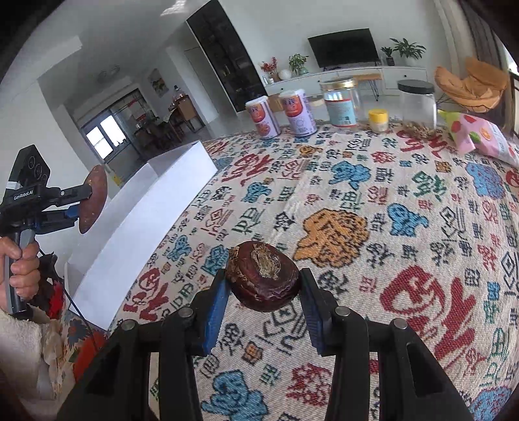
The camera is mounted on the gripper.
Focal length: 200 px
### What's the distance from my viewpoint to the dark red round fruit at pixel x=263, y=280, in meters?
0.097 m, roughly.

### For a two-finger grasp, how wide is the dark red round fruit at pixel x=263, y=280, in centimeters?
Maybe 3.6 cm.

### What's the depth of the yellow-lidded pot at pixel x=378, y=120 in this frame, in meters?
The camera is 0.337 m from the yellow-lidded pot at pixel x=378, y=120.

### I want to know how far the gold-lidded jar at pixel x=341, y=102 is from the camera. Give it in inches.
Approximately 13.8 in.

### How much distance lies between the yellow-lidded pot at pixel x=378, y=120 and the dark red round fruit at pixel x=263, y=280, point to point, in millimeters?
It's about 427 mm.

